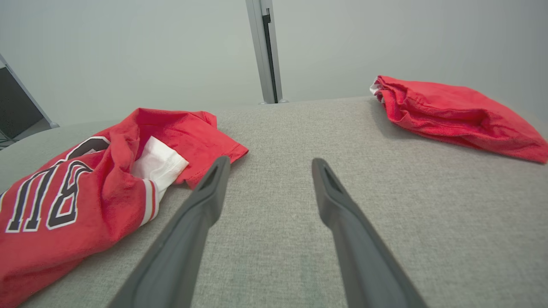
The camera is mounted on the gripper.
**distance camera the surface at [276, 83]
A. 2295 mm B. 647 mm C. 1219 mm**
B.

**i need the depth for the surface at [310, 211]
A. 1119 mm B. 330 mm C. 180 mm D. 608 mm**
C.

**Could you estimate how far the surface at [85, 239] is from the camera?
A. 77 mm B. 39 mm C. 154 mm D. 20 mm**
C.

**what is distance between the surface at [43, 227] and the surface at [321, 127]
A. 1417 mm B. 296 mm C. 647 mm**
B.

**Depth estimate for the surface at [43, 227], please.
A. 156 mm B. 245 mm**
A.

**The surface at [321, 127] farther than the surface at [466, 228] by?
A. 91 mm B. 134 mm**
B.

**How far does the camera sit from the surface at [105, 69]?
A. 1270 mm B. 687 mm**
B.

